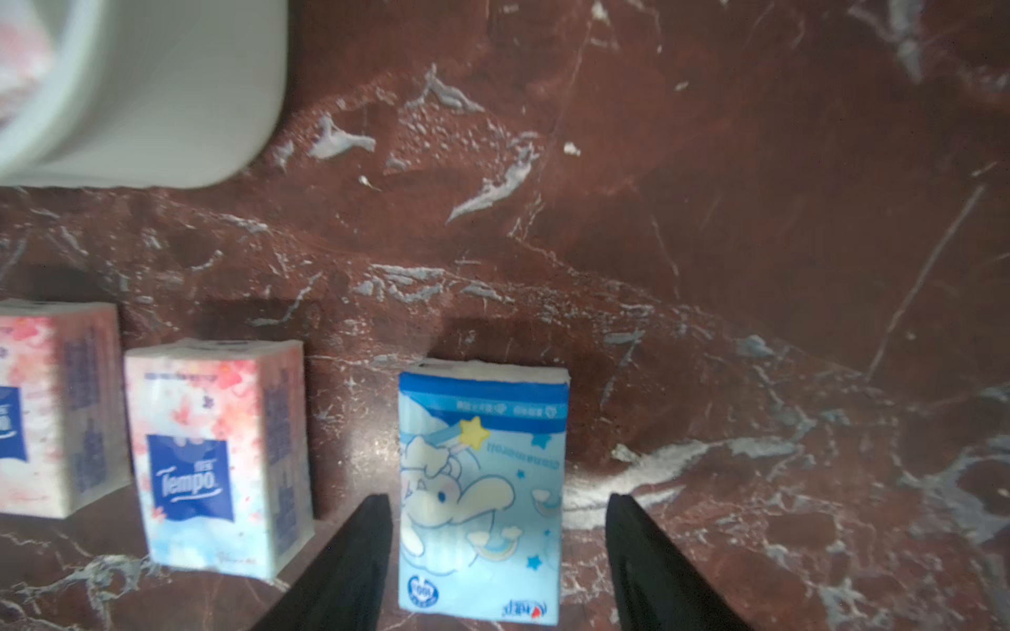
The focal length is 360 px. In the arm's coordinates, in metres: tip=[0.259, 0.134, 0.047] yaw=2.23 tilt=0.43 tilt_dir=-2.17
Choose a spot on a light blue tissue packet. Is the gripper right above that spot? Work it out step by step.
Light blue tissue packet: at (482, 432)
Where the gripper would land: (503, 490)
Error right in the image ≈ -0.006 m
Error up in the image ≈ 0.016 m
Image right, in the arm's axes = (cos(yaw), sin(yaw)) = (cos(2.23), sin(2.23)) = (-0.612, 0.790)
Image up, in the arm's axes = (-sin(yaw), cos(yaw)) = (-0.790, -0.612)
Move = error right · image right + error up · image up = -0.006 · (-0.612, 0.790) + 0.016 · (-0.790, -0.612) = (-0.009, -0.015) m
Target = tip + move = (0.259, 0.134) + (-0.009, -0.015) = (0.250, 0.119) m
Length of the move = √((-0.009)² + (-0.015)²) = 0.017 m
Lined up (within 0.02 m)? 0.017 < 0.02, so yes
